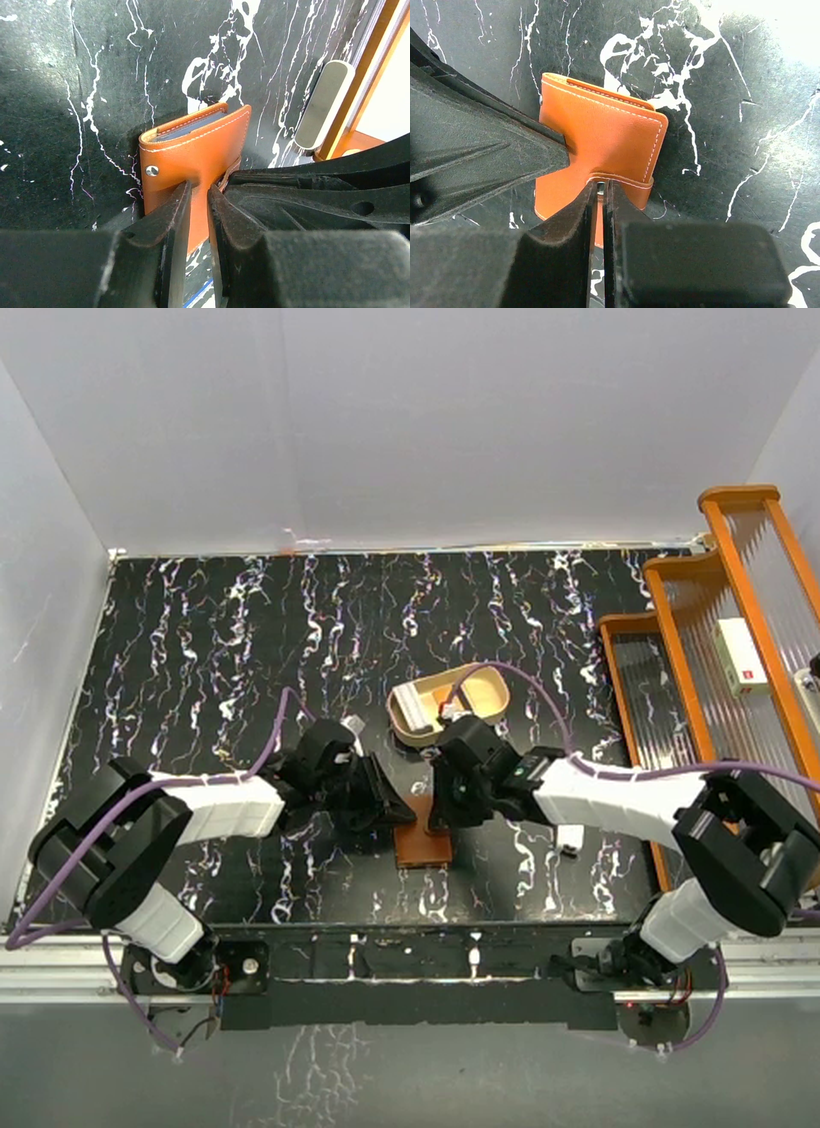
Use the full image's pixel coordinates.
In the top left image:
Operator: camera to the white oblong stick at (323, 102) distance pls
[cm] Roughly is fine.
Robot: 29 centimetres.
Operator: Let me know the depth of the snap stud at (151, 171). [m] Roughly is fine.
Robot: 0.12 metres.
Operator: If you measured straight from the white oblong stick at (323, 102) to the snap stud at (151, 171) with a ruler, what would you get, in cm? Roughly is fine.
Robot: 24 centimetres.
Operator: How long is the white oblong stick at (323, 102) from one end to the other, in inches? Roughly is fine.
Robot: 4 inches.
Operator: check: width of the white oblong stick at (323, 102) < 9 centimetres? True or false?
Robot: True.
